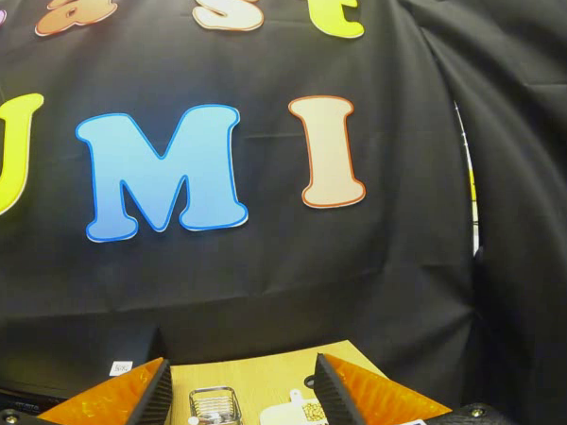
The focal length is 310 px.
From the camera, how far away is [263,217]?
62.2cm

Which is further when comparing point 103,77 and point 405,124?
point 405,124

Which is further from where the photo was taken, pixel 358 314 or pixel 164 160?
pixel 358 314

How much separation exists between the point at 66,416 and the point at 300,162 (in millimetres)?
627

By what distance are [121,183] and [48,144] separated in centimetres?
20.6

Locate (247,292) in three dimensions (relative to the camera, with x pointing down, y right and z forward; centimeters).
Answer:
(19.2, -7.4, 61.4)

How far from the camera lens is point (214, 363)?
1.935 feet

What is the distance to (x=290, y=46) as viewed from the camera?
63.3cm

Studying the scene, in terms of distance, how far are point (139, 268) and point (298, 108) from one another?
51.9cm

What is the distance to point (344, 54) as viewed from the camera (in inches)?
26.43

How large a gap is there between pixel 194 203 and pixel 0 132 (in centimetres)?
51.4

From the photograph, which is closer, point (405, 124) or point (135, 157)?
point (135, 157)

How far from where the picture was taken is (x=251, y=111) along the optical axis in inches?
24.07

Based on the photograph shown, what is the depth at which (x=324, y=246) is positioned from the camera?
2.170 feet

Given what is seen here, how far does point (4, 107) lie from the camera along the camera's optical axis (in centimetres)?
42.9

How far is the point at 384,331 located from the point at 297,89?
696 millimetres

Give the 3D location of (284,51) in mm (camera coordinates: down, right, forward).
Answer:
(-438, 20, 630)

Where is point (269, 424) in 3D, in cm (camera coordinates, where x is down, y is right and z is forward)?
(39.2, -0.6, 38.1)

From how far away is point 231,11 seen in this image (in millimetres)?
591

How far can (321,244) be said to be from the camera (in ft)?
2.163

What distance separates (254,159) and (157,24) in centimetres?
45.6
